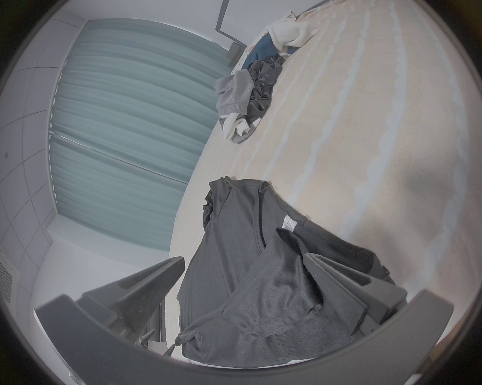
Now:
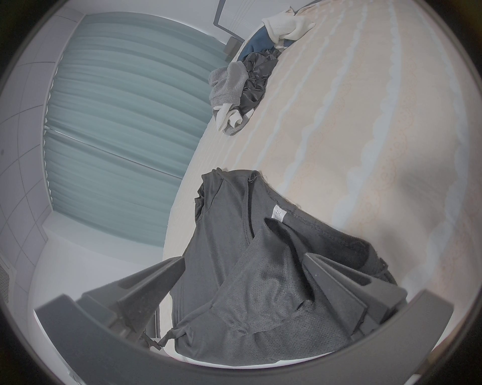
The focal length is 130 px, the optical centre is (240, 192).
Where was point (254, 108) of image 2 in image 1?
[261, 117]
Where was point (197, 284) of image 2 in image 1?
[207, 290]
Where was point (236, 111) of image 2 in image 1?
[243, 120]
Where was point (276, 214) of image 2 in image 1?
[287, 224]
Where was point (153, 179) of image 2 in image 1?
[158, 184]
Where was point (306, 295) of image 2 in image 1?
[317, 300]
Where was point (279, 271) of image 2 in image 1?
[291, 279]
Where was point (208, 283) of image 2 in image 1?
[219, 289]
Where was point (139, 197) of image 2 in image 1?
[144, 202]
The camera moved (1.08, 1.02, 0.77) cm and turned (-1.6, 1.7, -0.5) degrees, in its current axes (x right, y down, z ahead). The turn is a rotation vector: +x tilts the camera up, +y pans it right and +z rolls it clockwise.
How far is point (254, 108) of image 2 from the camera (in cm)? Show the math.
Same point in image 1: (261, 117)
Lens distortion: too large to triangulate
Depth ≈ 30.2 cm
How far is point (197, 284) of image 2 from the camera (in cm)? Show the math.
Same point in image 1: (207, 290)
Lens distortion: too large to triangulate
Depth ≈ 25.3 cm
